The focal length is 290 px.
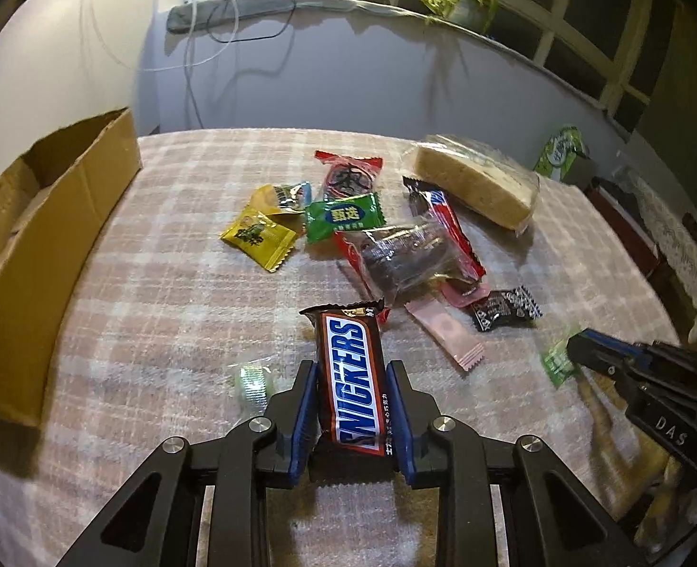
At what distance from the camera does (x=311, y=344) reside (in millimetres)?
136

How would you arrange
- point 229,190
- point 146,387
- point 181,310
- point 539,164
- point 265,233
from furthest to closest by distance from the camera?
point 539,164 > point 229,190 > point 265,233 > point 181,310 > point 146,387

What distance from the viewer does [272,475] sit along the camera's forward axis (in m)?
0.06

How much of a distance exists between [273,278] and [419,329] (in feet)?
0.28

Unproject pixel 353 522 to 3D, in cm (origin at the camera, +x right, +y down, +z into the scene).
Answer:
(0.1, 9.4, 8.7)

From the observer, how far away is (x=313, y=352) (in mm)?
134

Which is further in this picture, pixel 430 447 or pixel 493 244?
pixel 493 244

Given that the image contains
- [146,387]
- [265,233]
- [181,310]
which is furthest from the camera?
[265,233]

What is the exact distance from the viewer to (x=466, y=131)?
69.8 centimetres

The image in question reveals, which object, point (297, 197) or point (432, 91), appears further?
point (432, 91)

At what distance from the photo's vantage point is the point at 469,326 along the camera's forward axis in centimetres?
15.8

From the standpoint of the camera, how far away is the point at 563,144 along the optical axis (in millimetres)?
630

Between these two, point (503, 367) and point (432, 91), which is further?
point (432, 91)

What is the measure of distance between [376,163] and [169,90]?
671 millimetres

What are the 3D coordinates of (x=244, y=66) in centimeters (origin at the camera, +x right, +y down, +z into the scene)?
(-24.3, -50.5, 51.1)

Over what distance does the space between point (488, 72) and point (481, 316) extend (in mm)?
750

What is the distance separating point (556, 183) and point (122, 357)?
54.2 cm

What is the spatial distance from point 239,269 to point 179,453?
0.12 metres

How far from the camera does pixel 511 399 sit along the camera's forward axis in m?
0.13

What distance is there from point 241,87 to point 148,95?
0.24 meters

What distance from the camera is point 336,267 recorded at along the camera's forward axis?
171 millimetres

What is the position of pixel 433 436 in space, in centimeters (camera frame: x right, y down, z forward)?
(2.4, 4.3, 7.2)

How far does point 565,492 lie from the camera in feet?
0.14
